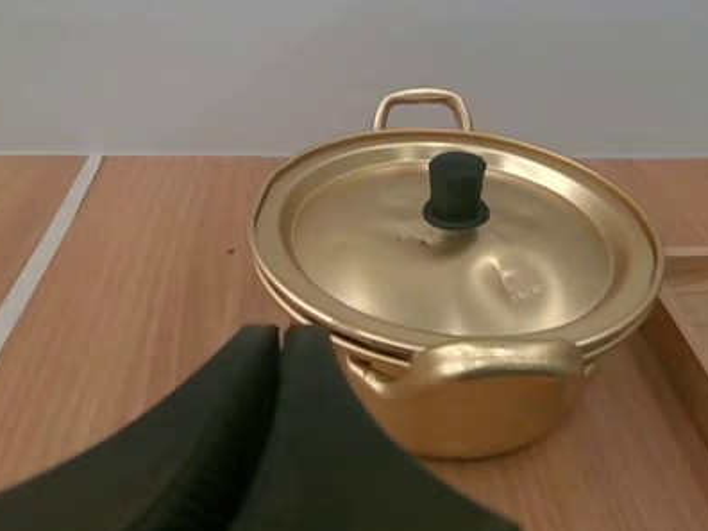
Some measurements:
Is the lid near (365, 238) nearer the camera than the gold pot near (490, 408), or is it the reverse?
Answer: gold pot
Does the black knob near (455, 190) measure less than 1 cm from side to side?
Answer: No.
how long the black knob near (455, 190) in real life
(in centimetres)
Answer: 3.3
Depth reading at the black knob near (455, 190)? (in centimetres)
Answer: 27.6
